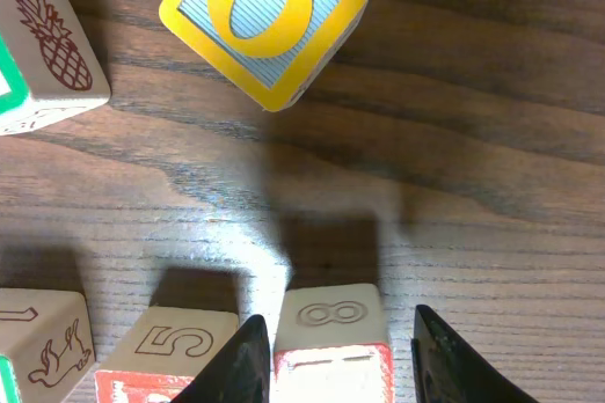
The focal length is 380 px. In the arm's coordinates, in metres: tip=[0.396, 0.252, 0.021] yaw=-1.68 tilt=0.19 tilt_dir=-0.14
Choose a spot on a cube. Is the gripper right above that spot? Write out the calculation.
Cube: pixel (29, 357)
Spot straight below the gripper: (330, 344)
Offset right in the image ≈ -0.080 m
Offset up in the image ≈ -0.007 m
Image right, in the arm's axes = (cos(yaw), sin(yaw)) = (cos(-1.68), sin(-1.68)) = (-0.109, -0.994)
Image up, in the arm's axes = (-sin(yaw), cos(yaw)) = (0.994, -0.109)
Move = offset right * image right + offset up * image up = -0.080 * (-0.109, -0.994) + (-0.007) * (0.994, -0.109) = (0.002, 0.080) m
Goal = tip + move = (0.396, 0.252) + (0.002, 0.080) = (0.398, 0.332) m
Length of the move = sqrt(0.002^2 + 0.080^2) = 0.080 m
Lined up (within 0.02 m)? 0.080 >= 0.02, so no
